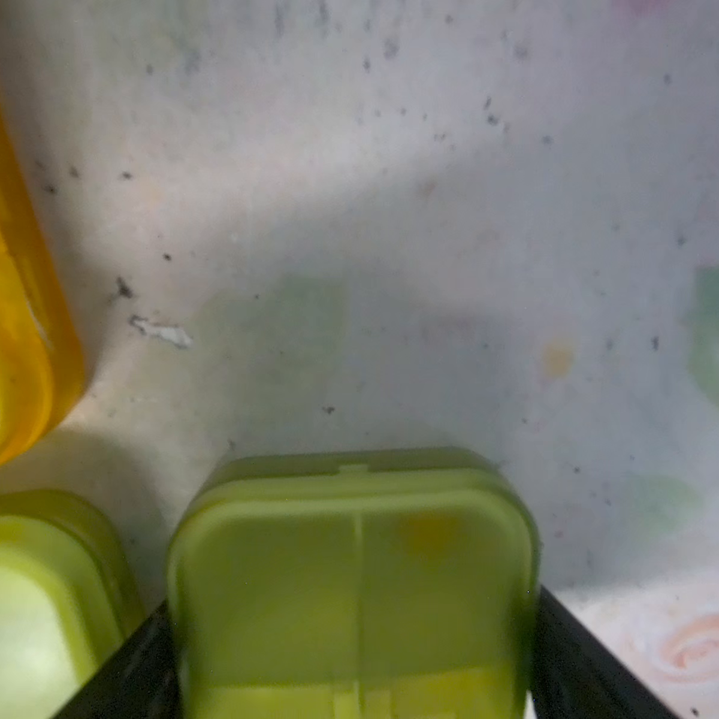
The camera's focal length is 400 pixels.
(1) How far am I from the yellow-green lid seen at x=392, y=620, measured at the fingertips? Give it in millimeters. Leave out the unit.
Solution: 24
